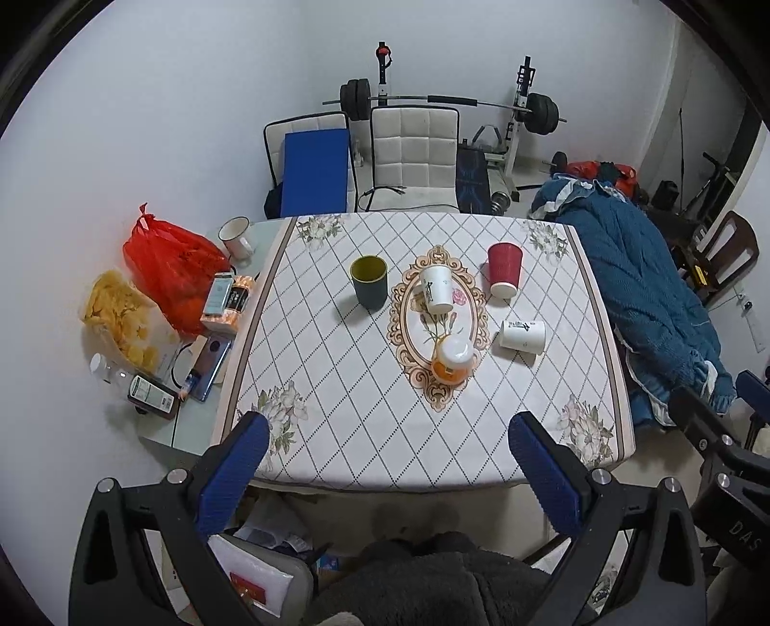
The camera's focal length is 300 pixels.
What's the depth of the red bag at column 174, row 264 in this frame? Roughly is fine.
~56 centimetres
Confirm or deny: the green cup at column 367, row 270 is wider than 3.6 centimetres. Reply YES or NO.
YES
How far back from the lens is the white cup at column 517, row 335? Roughly is fine.
~54 centimetres
